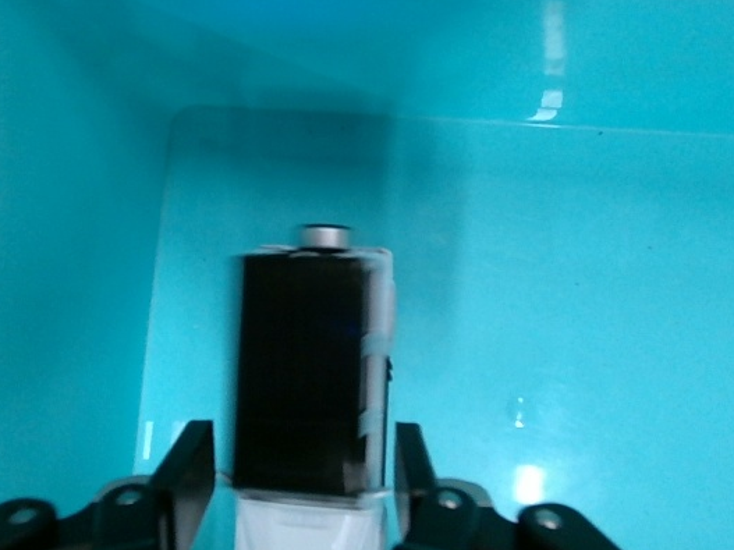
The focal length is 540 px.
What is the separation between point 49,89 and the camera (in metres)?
0.147

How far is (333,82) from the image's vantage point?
0.187 metres

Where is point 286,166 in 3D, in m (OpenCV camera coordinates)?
(-0.033, -0.044, 0.214)

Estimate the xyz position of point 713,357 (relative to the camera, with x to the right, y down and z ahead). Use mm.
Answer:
(127, 30, 203)

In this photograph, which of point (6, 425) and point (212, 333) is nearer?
point (6, 425)

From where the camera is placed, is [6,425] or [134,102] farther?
[134,102]

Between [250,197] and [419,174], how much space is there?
0.225 ft

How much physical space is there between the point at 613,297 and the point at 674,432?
54mm

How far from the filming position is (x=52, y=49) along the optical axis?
0.481 ft

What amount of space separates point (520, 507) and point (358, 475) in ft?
0.323

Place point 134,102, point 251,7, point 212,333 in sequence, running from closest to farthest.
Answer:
point 251,7
point 134,102
point 212,333

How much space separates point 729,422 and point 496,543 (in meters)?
0.140

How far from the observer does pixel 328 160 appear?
0.699 feet

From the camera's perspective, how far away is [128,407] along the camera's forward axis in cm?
20.9

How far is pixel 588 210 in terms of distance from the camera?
0.206 meters

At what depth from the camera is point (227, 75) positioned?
7.38 inches

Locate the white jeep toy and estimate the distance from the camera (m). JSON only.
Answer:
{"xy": [307, 366], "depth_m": 0.134}

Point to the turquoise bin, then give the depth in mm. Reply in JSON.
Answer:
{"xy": [45, 102], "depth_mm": 147}

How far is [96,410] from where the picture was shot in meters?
0.188
